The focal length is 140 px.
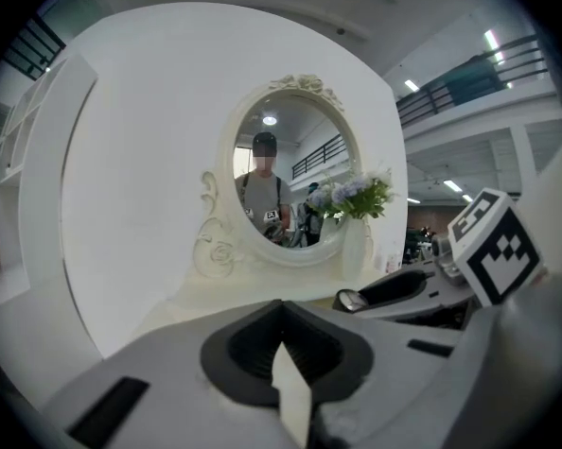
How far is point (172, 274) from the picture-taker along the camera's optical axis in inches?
13.73

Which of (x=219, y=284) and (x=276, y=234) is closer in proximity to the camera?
(x=219, y=284)

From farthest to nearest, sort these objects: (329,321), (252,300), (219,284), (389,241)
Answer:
(389,241)
(219,284)
(252,300)
(329,321)

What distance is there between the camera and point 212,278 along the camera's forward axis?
14.69 inches

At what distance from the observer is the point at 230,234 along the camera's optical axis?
388mm

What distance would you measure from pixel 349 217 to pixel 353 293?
0.33 meters

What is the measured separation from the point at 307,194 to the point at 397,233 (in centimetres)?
57.1

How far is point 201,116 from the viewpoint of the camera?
33.7cm

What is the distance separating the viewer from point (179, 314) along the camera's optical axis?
0.824ft

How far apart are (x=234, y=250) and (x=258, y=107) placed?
1.511 feet

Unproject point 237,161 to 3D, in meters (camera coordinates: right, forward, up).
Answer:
(-0.129, 0.401, 0.191)

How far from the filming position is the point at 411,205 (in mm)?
4087

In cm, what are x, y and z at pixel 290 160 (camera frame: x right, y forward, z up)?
(3.3, 46.6, 22.1)

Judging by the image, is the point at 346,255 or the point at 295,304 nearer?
the point at 295,304

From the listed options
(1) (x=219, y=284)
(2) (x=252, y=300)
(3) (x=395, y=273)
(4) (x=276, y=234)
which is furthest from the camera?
(4) (x=276, y=234)

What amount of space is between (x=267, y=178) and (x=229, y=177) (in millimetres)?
126

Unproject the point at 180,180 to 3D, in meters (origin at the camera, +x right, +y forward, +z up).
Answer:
(-0.278, 0.341, 0.125)

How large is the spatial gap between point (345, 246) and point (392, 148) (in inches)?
24.69

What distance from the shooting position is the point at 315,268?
0.47m

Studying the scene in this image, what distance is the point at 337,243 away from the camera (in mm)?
474

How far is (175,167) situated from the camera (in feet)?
1.09

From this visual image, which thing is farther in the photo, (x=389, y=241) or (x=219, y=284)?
(x=389, y=241)

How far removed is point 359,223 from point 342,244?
0.311 feet
